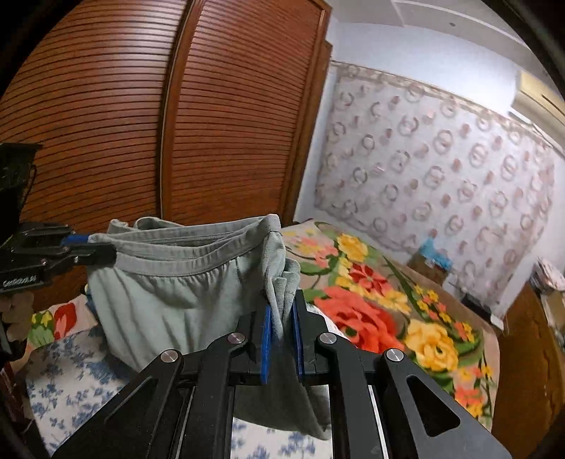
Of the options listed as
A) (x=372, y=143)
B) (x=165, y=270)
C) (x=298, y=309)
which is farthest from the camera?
(x=372, y=143)

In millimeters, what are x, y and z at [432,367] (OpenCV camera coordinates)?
(571, 465, 576)

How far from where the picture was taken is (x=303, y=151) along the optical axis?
1.310 meters

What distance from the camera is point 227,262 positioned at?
0.161m

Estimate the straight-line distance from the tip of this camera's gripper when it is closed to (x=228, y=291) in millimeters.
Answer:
47

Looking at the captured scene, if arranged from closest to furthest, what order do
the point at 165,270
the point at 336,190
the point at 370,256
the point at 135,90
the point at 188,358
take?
the point at 188,358 < the point at 165,270 < the point at 135,90 < the point at 370,256 < the point at 336,190

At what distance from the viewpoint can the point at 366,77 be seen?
4.841 feet

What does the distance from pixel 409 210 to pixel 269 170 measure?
1286mm

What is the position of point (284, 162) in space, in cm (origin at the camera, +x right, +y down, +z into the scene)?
(2.7, -44.0, 114.9)

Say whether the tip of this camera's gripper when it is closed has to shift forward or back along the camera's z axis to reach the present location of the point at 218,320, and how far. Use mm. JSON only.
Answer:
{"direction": "forward", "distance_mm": 24}

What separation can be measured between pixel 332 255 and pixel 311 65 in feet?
3.394

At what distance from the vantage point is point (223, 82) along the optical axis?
65.2cm

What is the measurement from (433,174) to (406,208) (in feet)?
1.274

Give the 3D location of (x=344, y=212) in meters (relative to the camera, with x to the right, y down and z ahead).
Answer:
(0.628, -0.304, 2.074)

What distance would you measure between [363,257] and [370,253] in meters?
0.093

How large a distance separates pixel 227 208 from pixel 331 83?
1.765m

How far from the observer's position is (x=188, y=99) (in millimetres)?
598

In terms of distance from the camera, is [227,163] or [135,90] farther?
[227,163]

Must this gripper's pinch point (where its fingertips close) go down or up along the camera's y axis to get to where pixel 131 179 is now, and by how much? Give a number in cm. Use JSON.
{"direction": "up", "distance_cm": 25.9}

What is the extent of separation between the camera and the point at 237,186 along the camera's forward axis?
0.988 metres

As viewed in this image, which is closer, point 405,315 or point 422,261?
point 405,315

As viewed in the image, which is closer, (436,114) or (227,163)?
(227,163)

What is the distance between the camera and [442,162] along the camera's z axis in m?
1.329

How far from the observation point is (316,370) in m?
0.067

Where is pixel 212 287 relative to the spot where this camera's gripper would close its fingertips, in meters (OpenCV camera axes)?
(-0.052, -0.002, 0.031)

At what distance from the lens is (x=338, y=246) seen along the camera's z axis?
1.200 metres

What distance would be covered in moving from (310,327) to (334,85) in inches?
91.49
